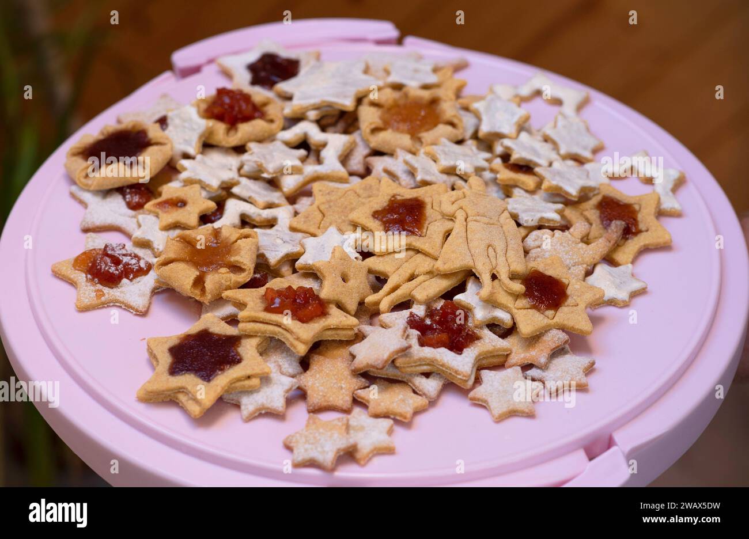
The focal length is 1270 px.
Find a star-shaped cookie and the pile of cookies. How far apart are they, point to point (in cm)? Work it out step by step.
Star-shaped cookie: at (109, 295), depth ≈ 57.2 cm
Pile of cookies: at (358, 239), depth ≈ 58.6 cm
Difference in the image plane ≈ 11.5 cm
Depth difference = 58.6 − 57.2 = 1.4 cm
Total distance = √(difference in the image plane² + depth difference²) = √(11.5² + 1.4²) = 11.6 cm
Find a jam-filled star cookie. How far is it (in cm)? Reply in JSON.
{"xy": [292, 314], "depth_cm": 54.6}
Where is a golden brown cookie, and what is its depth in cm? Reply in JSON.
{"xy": [118, 156], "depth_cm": 63.1}
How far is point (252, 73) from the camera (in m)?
0.70
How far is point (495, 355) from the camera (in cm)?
55.0
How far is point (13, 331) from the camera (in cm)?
56.6
